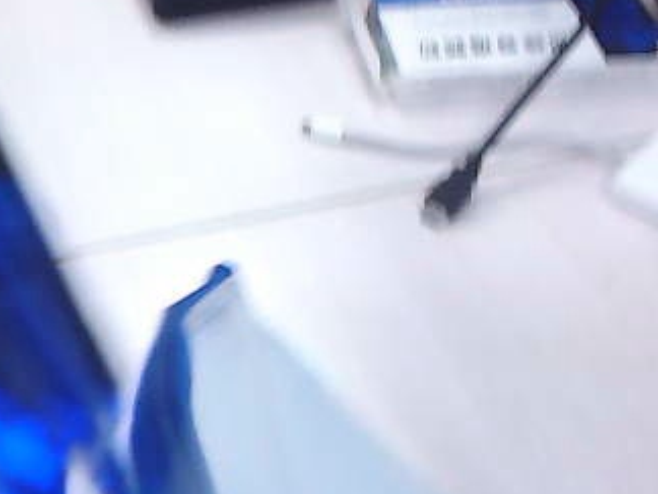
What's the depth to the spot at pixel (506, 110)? ~56.7 cm
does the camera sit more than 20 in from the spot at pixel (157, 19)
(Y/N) Y
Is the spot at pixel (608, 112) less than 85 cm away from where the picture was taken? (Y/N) Y
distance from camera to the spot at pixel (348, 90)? ~61.9 cm
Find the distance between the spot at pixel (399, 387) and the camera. ~45.1 cm
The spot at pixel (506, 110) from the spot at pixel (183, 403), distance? ~27.0 cm
